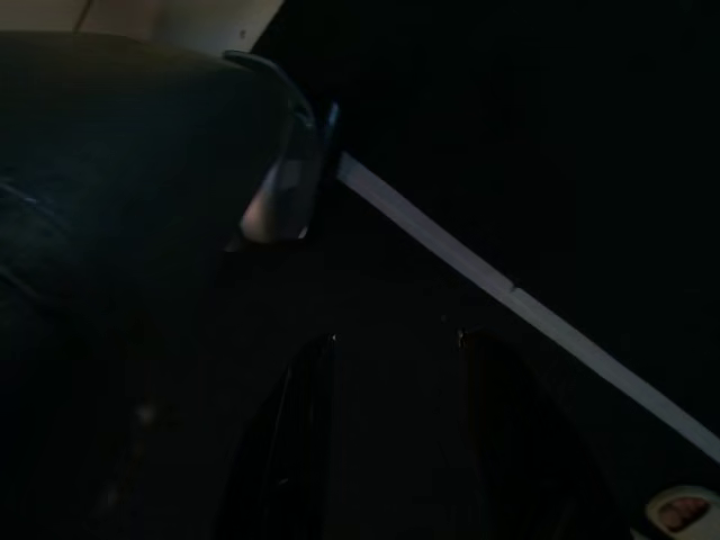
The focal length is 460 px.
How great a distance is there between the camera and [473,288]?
0.559 meters

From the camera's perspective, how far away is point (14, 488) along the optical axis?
0.096 m

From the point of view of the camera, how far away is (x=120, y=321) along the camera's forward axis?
0.099m

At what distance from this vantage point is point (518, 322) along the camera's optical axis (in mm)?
566

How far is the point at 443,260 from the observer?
0.556 meters

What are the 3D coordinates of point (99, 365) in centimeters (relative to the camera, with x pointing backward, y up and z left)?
(-9.5, -2.2, 5.5)

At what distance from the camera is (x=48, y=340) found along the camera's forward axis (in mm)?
86

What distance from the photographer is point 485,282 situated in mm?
558

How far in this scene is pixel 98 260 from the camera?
0.333 ft

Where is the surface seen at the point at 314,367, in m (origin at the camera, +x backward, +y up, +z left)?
(-0.089, -0.021, 0.009)

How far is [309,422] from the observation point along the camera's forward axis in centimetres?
7.6
